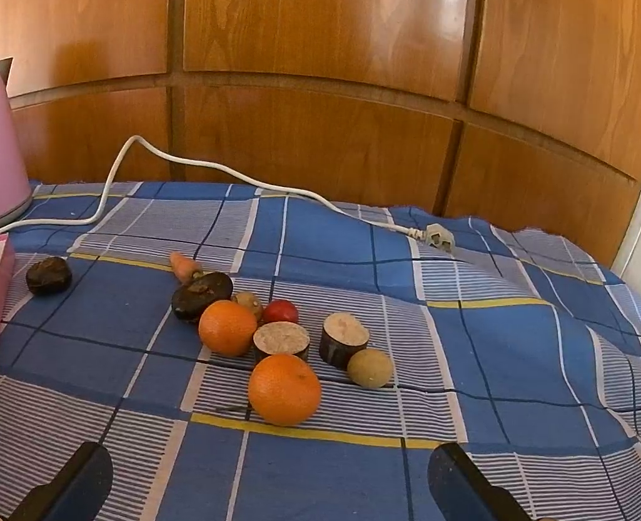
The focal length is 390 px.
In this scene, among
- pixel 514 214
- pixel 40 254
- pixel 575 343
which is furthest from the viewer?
pixel 514 214

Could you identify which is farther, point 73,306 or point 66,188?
point 66,188

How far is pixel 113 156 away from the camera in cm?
50.1

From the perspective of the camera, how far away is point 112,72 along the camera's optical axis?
0.443 meters

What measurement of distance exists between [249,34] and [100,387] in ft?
1.444

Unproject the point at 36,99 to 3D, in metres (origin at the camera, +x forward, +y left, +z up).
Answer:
(0.448, 0.424, 0.281)

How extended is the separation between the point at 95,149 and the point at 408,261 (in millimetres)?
467

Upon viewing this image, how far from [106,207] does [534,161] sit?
23.31 inches

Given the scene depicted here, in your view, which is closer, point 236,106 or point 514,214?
point 236,106

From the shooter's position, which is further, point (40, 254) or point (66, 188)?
point (66, 188)

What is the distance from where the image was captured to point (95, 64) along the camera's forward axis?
17.05 inches

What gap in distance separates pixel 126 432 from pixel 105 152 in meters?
0.465

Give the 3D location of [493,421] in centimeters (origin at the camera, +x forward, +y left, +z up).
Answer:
(22.8, -12.2, -10.3)

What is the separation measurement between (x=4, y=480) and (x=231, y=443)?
0.133 metres

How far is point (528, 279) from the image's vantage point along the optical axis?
0.423m

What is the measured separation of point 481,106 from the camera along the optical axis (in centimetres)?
47.1

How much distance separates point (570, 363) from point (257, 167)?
1.451 ft

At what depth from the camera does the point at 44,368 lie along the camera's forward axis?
201mm

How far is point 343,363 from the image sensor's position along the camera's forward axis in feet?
0.824

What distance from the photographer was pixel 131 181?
1.703 feet

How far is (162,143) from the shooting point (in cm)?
49.8

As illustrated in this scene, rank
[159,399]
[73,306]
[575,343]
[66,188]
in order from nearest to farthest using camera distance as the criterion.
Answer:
1. [159,399]
2. [73,306]
3. [575,343]
4. [66,188]

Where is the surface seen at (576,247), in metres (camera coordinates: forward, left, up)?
(0.525, -0.416, 0.041)
